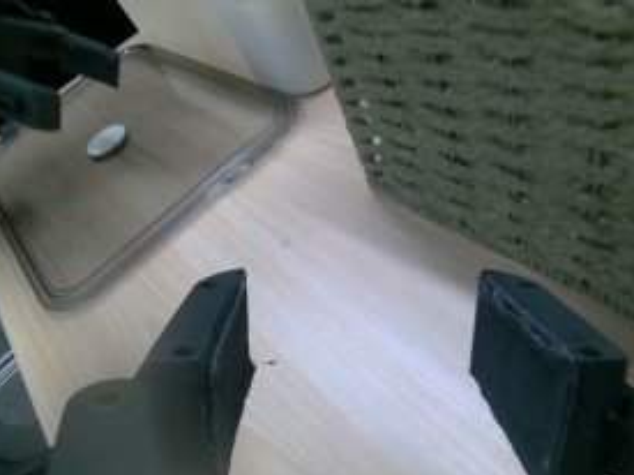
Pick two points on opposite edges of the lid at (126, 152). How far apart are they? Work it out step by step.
Physical size ≈ 20.5 cm
Edge pixels: (13, 244), (225, 74)
Size in the image = sqrt((225 - 13)^2 + (244 - 74)^2) = 272 px
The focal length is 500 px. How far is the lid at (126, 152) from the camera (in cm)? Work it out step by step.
Depth = focal length * physical size / size in the image = 500 * 20.5 / 272 = 37.7 cm
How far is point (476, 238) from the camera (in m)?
0.22
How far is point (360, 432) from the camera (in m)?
0.19
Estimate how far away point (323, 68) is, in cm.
32.8
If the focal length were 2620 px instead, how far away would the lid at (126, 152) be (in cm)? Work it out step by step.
Depth = focal length * physical size / size in the image = 2620 * 20.5 / 272 = 197.5 cm
